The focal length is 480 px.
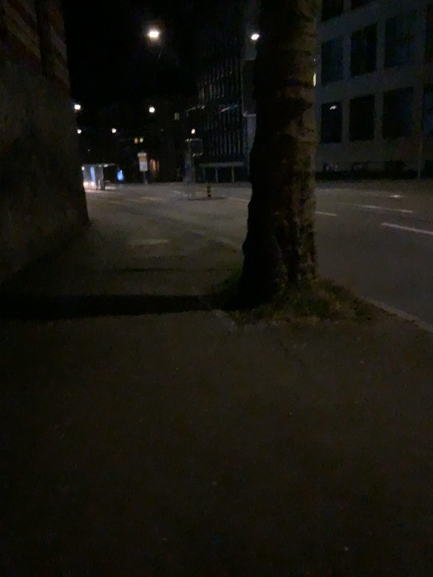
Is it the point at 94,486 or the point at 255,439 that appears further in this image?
the point at 255,439

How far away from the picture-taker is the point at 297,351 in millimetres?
3861

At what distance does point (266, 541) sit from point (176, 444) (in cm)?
83

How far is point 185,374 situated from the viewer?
3529mm

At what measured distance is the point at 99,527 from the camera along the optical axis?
80.9 inches

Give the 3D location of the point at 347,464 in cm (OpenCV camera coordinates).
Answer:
(67, 93, 247)

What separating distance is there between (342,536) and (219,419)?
108cm

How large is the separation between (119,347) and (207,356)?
77 centimetres

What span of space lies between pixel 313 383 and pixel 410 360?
0.93m

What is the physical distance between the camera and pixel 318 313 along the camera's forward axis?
15.1 ft

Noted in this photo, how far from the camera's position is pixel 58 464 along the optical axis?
2.49 metres

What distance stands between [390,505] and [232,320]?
102 inches

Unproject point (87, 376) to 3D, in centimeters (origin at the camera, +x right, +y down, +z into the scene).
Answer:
(-93, 69, 351)

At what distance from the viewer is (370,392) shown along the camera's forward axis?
3238 millimetres

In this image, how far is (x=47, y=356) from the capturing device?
391 cm

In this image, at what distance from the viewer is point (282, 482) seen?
233cm

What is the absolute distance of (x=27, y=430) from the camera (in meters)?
2.82

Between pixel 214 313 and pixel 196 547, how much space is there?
3.00m

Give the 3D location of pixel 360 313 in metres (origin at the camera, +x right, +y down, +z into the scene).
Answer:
(1.41, 0.30, 4.69)
